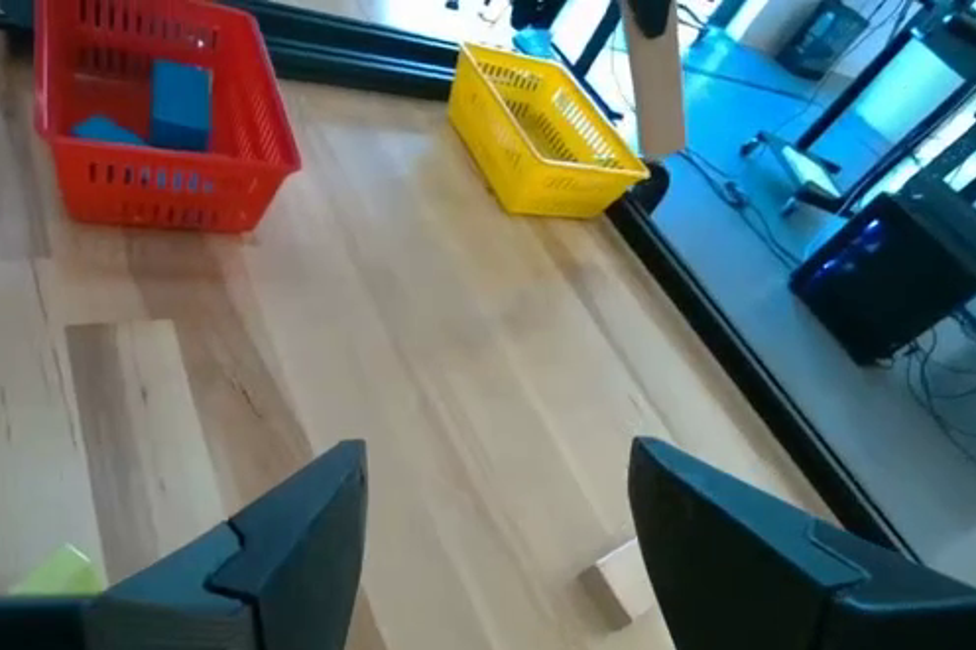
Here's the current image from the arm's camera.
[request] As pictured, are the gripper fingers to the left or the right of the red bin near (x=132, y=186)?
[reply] right
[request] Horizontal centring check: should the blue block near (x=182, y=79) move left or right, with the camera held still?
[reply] right
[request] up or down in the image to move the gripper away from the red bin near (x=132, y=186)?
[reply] down
